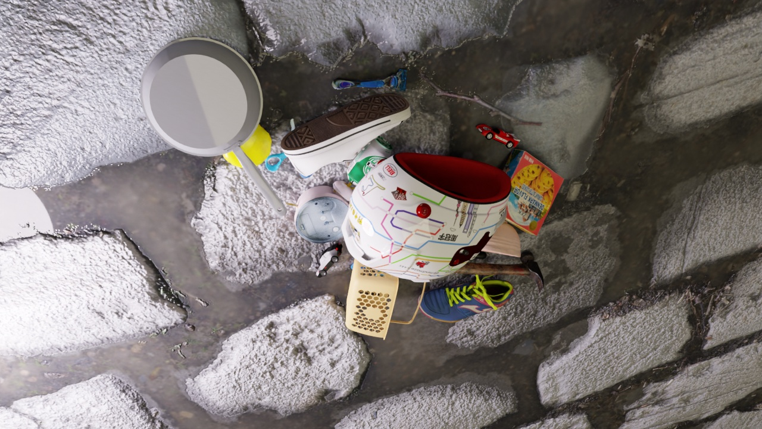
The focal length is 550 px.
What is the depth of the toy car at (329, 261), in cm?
121.1
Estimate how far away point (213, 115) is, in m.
0.93
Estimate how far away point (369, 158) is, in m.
1.05
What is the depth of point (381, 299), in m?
1.18
